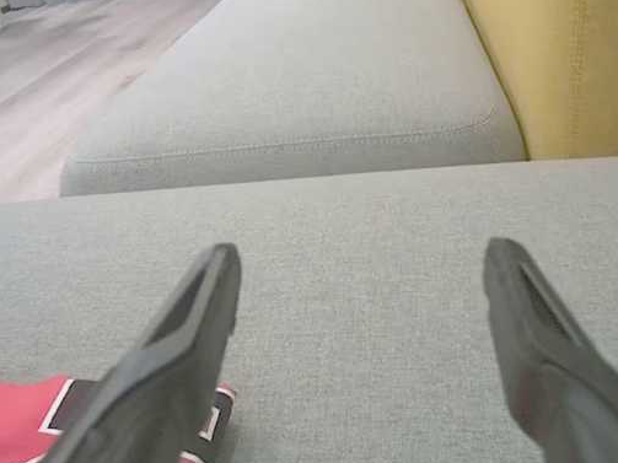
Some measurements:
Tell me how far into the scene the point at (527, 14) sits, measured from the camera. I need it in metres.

0.643 metres

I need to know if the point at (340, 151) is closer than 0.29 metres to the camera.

no

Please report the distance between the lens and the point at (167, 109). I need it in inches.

30.2 inches

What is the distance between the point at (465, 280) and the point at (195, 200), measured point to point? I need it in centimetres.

25.1 centimetres

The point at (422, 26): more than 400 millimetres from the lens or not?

yes

